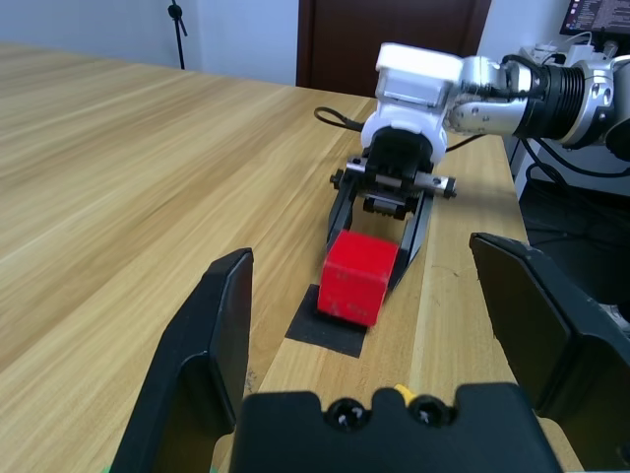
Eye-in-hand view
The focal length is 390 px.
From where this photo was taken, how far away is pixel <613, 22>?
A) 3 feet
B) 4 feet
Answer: B
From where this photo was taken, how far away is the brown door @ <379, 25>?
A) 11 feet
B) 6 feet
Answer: B
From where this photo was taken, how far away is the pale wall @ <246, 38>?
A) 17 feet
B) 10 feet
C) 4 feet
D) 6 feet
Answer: D
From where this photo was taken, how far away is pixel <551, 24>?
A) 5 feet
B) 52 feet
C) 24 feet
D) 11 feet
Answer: A
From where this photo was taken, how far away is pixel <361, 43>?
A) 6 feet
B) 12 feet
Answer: A
